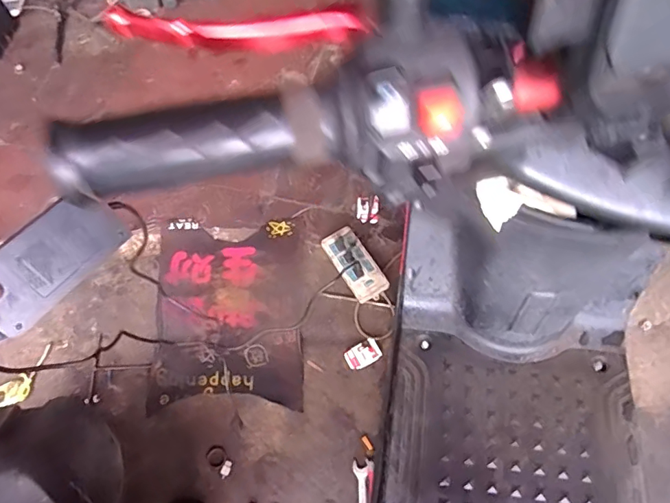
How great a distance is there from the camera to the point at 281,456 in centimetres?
110.1

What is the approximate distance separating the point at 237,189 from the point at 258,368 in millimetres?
480

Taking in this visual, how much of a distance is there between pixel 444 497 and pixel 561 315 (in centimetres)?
32.3

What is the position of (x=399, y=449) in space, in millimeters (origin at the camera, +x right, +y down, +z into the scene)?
(100, 305, 747)

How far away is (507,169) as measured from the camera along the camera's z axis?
357 millimetres

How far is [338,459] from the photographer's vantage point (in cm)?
109.4

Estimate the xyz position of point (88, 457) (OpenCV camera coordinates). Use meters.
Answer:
(-0.471, 0.393, 0.923)

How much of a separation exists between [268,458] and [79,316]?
0.599m

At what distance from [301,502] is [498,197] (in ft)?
2.848

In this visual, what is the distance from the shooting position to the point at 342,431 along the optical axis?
1117mm

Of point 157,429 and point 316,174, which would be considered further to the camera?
point 316,174

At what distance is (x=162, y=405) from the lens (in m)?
1.138

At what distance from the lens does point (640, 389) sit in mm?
1123

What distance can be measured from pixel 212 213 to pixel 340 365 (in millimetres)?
537

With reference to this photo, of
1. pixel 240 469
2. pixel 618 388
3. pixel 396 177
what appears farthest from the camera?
pixel 240 469

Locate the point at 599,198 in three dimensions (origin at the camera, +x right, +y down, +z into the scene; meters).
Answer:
(0.188, -0.037, 0.343)

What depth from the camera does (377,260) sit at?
49.51 inches

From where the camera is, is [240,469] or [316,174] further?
[316,174]

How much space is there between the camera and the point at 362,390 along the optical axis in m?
1.147

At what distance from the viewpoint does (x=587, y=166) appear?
33.9 centimetres

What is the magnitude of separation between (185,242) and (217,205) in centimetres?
13.4

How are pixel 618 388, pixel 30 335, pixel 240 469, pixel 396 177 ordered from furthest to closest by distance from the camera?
1. pixel 30 335
2. pixel 240 469
3. pixel 618 388
4. pixel 396 177

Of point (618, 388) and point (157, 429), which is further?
point (157, 429)
